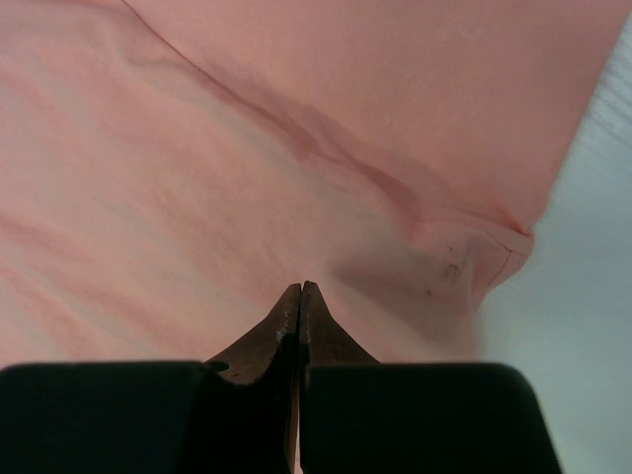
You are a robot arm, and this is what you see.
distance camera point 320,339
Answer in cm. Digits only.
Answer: 9.1
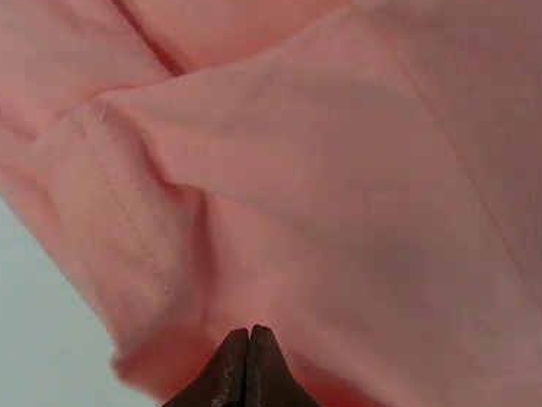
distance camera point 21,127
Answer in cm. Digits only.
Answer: 15.8
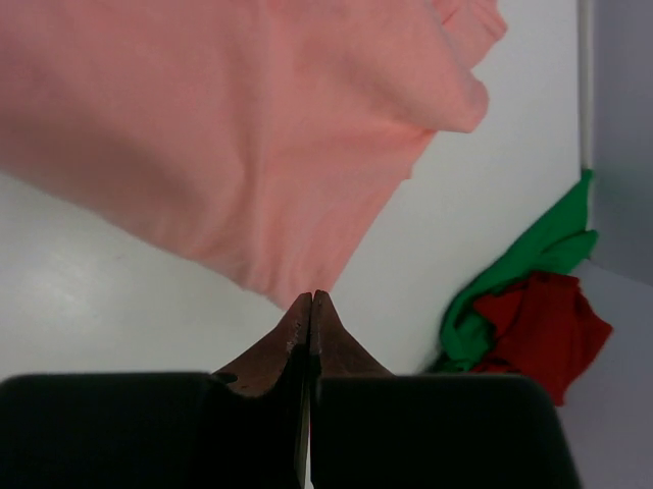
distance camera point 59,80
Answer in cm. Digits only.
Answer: 15.1
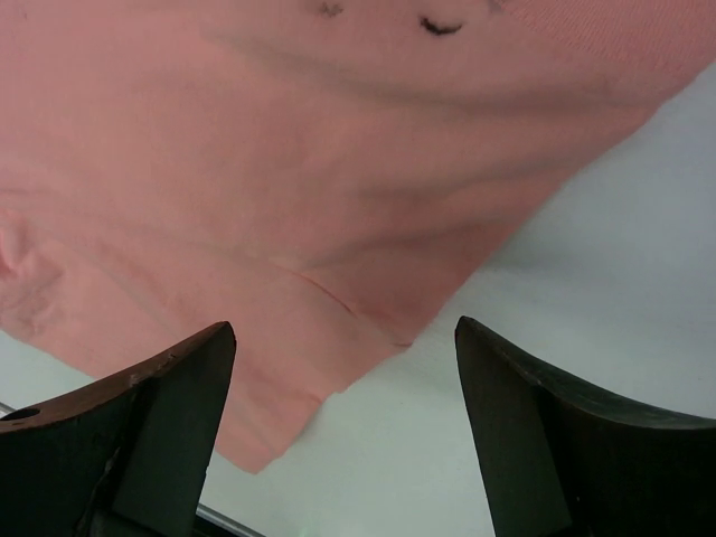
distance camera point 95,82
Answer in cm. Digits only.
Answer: 16.6
